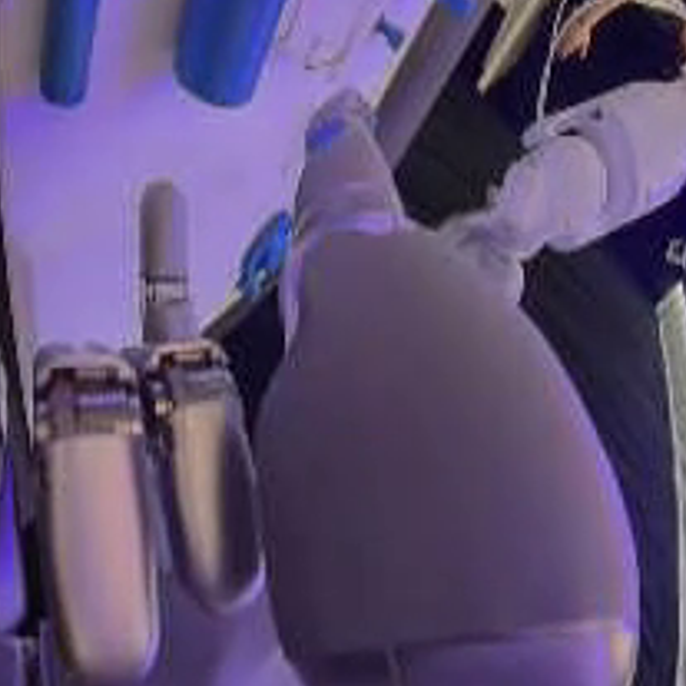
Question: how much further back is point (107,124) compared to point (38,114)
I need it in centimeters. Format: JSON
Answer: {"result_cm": 3.0}

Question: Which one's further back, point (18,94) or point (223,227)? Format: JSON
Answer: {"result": "point (223,227)"}

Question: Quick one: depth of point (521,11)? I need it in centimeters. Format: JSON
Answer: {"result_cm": 144.8}

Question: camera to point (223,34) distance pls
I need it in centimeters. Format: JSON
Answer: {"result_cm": 12.3}

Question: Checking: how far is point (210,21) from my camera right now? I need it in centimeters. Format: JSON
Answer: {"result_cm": 12.0}

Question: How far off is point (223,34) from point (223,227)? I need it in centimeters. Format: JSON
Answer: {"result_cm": 17.0}

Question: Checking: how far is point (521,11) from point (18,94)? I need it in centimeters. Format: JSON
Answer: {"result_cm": 182.1}

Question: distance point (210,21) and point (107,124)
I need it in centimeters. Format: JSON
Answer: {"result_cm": 4.8}

